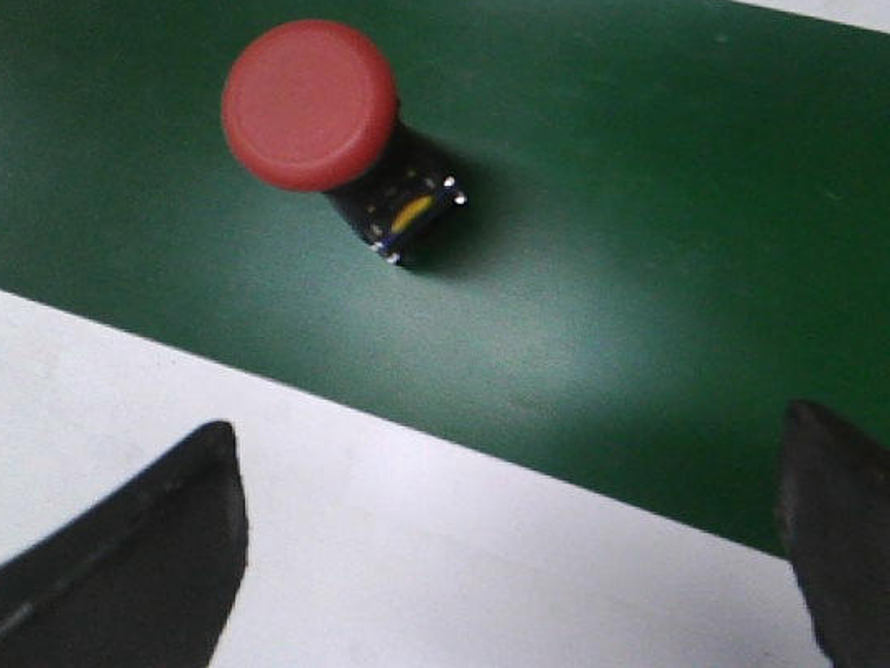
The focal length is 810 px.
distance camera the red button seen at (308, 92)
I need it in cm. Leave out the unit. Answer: 16.1
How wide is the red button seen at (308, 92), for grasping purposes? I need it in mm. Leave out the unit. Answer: 35
